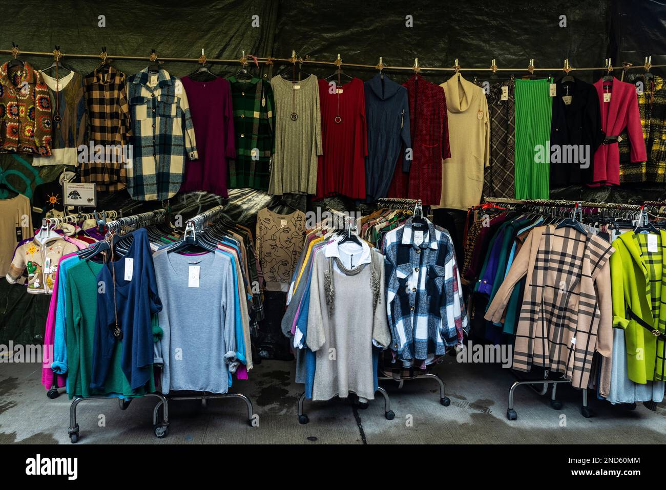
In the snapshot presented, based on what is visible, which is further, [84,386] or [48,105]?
[48,105]

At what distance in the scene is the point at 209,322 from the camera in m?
2.85

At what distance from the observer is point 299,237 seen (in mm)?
4395

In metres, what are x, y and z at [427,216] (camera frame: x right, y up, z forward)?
(0.82, 0.24, 4.09)

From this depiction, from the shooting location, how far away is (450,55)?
15.3 feet

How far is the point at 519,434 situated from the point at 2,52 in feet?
16.8

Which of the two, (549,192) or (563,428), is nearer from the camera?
(563,428)

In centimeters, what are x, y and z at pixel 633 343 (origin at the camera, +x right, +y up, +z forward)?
(188, -62, 296)

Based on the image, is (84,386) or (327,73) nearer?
(84,386)

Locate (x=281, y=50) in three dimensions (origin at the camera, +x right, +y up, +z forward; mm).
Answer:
(-490, 1829, 4473)

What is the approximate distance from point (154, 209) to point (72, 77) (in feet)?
4.31

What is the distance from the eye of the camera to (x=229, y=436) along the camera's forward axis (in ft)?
9.79

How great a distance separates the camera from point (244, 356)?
9.41ft

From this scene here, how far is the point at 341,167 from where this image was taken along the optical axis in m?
4.37

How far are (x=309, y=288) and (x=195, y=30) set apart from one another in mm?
2835

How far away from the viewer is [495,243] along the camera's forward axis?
11.5ft

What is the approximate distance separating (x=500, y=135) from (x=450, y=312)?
2160 mm

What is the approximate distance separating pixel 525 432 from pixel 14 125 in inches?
182

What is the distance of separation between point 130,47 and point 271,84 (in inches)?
52.0

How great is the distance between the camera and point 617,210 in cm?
380

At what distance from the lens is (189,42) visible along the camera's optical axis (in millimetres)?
4332
